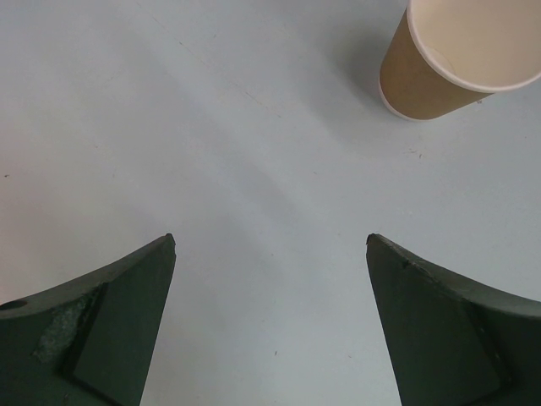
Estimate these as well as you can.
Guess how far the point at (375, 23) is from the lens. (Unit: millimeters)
269 millimeters
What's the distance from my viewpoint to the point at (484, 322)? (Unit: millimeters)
68 millimeters
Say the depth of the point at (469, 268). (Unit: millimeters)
253 millimeters
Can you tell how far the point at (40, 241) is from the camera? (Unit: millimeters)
250 millimeters
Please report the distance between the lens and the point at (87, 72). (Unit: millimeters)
262 millimeters
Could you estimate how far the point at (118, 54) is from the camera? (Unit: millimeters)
264 millimeters
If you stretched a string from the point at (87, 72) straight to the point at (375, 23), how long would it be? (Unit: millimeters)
237 millimeters
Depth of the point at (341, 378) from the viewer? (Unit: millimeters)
245 millimeters
